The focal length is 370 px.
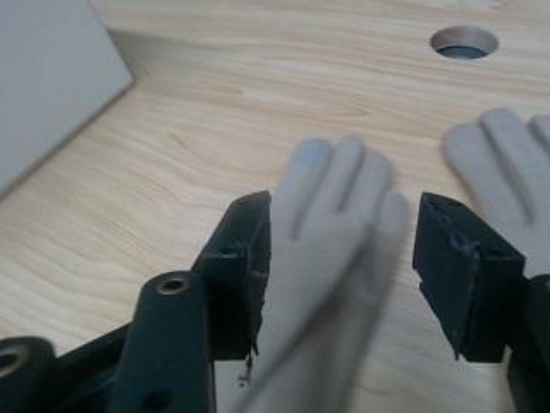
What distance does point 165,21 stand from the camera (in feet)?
1.26

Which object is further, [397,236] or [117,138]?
[117,138]

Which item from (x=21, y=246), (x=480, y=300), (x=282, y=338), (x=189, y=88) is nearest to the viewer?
(x=480, y=300)

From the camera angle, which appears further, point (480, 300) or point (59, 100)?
point (59, 100)

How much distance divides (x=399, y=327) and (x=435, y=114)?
0.14 meters

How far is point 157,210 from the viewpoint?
0.23m

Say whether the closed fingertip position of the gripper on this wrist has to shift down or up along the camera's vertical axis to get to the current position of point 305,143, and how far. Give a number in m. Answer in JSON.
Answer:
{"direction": "up", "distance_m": 0.043}

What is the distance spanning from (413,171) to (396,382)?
114 mm

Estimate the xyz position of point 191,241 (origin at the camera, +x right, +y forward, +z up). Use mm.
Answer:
(-44, 206, -19)

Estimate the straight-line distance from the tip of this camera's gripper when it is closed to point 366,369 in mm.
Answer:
72

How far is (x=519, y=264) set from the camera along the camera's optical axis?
0.07 meters

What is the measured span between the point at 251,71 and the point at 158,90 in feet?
0.25

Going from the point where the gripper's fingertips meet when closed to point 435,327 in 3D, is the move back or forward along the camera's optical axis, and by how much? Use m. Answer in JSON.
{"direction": "forward", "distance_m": 0.040}

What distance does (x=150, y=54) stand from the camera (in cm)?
34.7

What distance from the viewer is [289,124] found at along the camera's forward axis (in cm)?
25.2

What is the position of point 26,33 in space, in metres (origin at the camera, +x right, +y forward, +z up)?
(-0.151, 0.242, 0.106)

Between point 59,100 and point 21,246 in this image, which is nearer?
point 21,246

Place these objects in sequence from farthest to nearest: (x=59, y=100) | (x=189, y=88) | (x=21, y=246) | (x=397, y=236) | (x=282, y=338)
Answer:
(x=189, y=88), (x=59, y=100), (x=21, y=246), (x=397, y=236), (x=282, y=338)

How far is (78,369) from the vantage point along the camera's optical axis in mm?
64

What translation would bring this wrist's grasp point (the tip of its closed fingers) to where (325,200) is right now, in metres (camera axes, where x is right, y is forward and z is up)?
(0.007, 0.076, 0.009)

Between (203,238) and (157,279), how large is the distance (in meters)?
0.13

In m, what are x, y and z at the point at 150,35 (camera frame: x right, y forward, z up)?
(-0.120, 0.372, 0.166)

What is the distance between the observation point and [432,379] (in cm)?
14.0

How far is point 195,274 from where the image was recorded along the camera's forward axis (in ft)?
0.24

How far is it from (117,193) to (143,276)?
0.222 feet

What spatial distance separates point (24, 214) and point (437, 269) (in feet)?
0.82

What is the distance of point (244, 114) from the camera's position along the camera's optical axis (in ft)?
0.88
